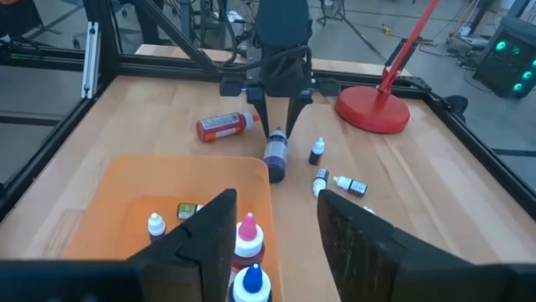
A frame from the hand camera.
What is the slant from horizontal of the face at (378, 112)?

3°

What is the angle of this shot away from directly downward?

51°

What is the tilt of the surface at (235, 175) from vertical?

1°

